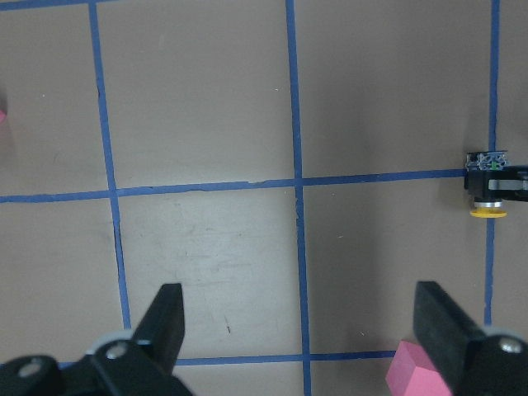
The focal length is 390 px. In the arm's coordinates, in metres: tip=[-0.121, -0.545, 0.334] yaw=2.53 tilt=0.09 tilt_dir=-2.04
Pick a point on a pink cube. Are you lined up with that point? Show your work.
Pink cube: at (413, 375)
Going straight down, the gripper lands at: (289, 197)
Gap right in the image ≈ 0.141 m
Gap up in the image ≈ -0.204 m
Image right, in the arm's axes = (cos(yaw), sin(yaw)) = (cos(2.53), sin(2.53)) = (-0.819, 0.574)
Image up, in the arm's axes = (-sin(yaw), cos(yaw)) = (-0.574, -0.819)
Move = gap right × image right + gap up × image up = 0.141 × (-0.819, 0.574) + (-0.204) × (-0.574, -0.819) = (0.002, 0.248) m
Goal = tip + move = (-0.121, -0.545) + (0.002, 0.248) = (-0.119, -0.297) m
Length of the move = √(0.002² + 0.248²) = 0.248 m
Lined up (within 0.02 m)? 0.248 ≥ 0.02, so no
